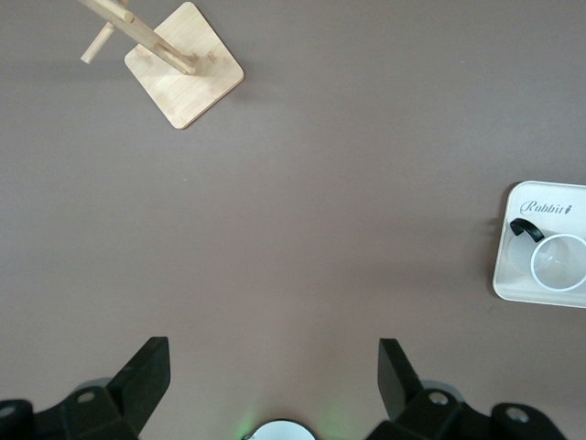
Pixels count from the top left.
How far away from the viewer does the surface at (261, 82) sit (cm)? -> 62.9 cm
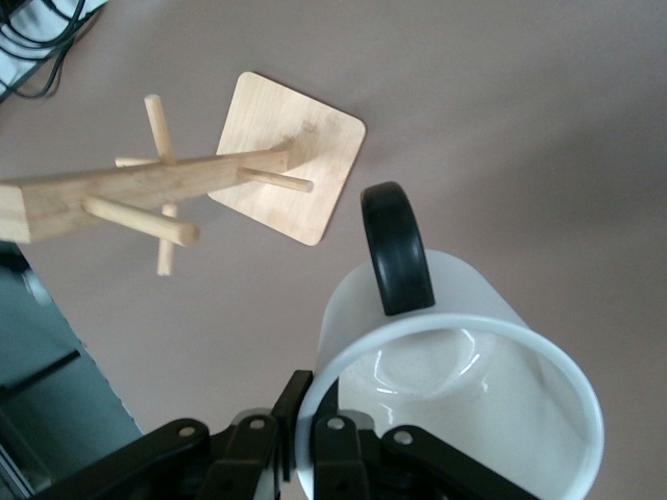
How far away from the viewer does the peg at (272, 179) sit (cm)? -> 36.2 cm
